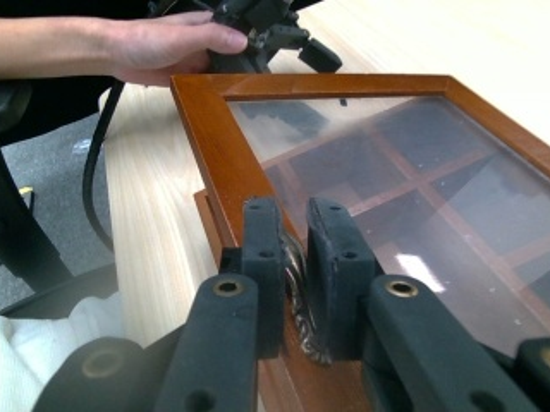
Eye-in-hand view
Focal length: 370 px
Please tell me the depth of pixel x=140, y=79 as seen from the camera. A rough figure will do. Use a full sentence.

In camera coordinates, pixel x=140, y=79 has a depth of 0.35 m.

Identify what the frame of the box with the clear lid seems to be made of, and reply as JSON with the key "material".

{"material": "wood"}

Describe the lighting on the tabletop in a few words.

Bright, slightly washed out

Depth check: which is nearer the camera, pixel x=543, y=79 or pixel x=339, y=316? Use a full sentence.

Of pixel x=543, y=79 and pixel x=339, y=316, the shallower in depth is pixel x=339, y=316.

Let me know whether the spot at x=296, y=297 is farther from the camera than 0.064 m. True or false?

True.

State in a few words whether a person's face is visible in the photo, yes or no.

No, no face is visible

